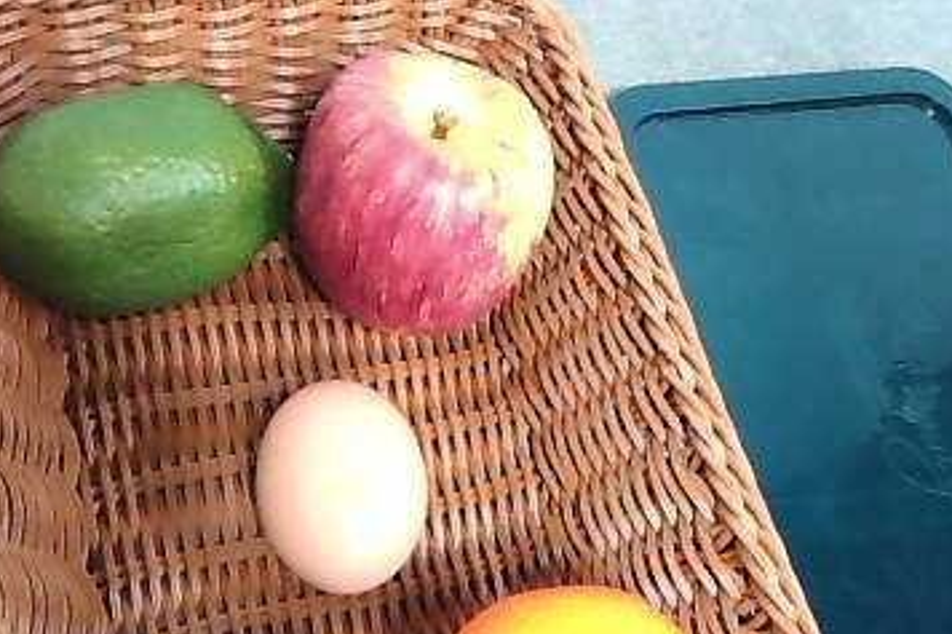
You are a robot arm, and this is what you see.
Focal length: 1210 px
Q: how wide would u say the apple at (423, 177) is
(in millimetres) Tell me briefly.
A: To grasp the apple at (423, 177), the gripper must open about 67 mm.
Q: Tell me the width of the egg at (338, 480) in the real world. (in millimetres) Tell me briefly.
A: The egg at (338, 480) is roughly 43 mm across.
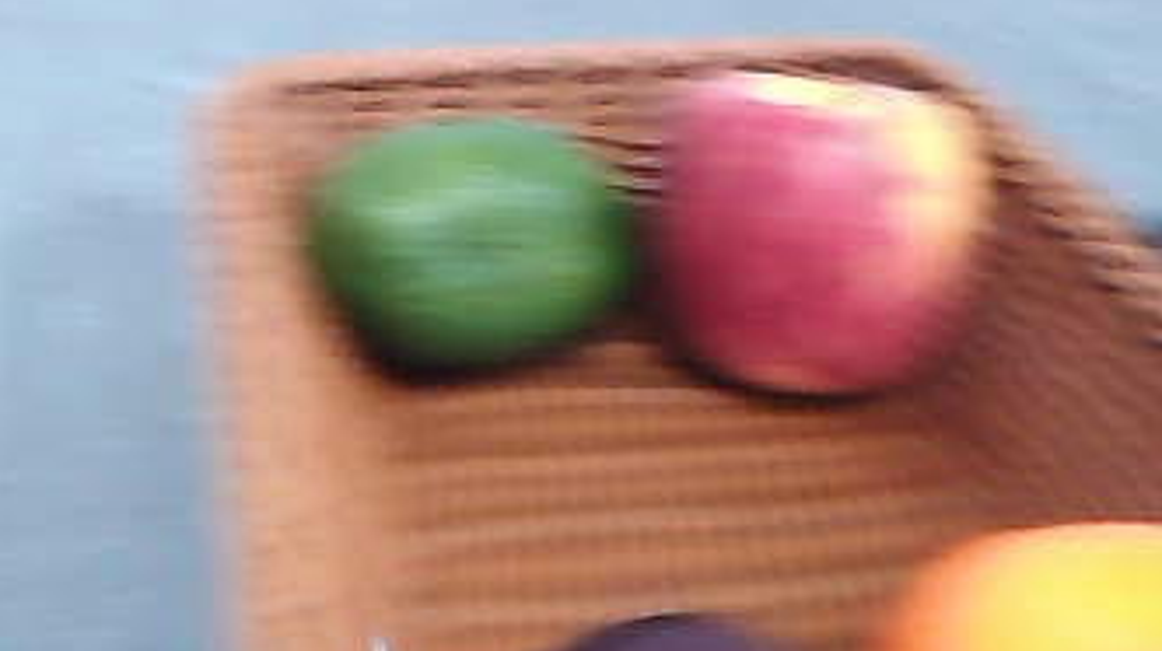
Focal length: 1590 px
Q: how wide would u say the green lime-like fruit at (470, 236) is
(in millimetres) Tell me briefly.
A: To grasp the green lime-like fruit at (470, 236), the gripper must open about 72 mm.
